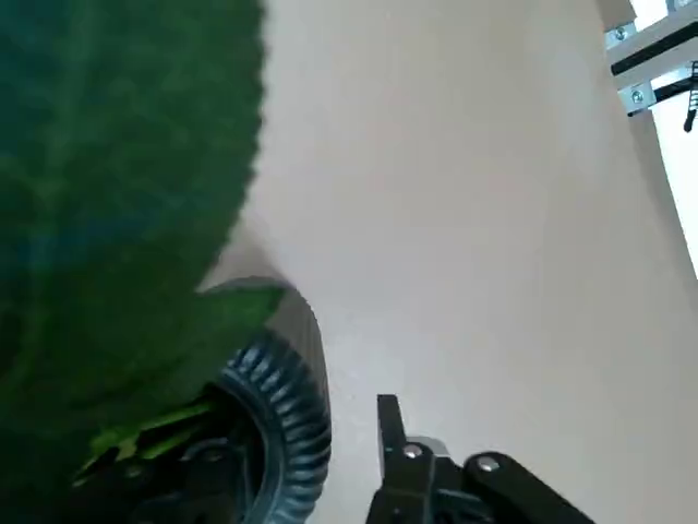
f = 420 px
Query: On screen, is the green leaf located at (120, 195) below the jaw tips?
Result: No.
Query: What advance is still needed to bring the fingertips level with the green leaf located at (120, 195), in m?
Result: 0.110 meters along the approach axis.
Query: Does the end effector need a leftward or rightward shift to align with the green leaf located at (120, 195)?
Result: My answer: left.
